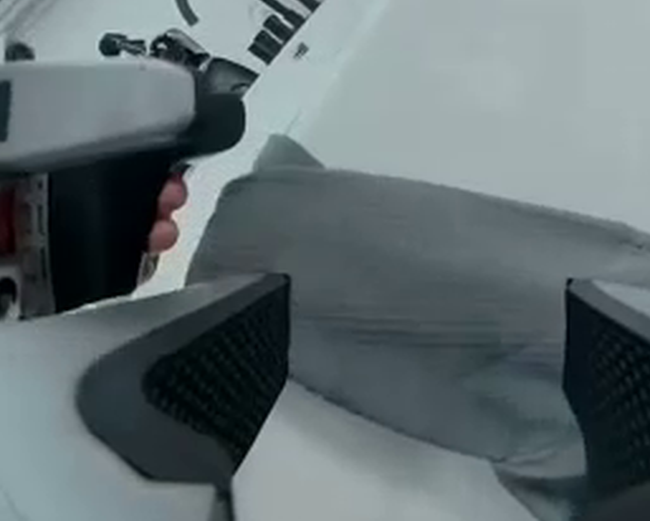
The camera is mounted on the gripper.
Tell which is farther away: the surface at [307, 216] or the surface at [580, 44]. the surface at [580, 44]
By what amount is the surface at [582, 24] deeper than the surface at [360, 239], in centimetres? approximately 7.1cm
is the surface at [593, 31] further away than 10cm from cam yes
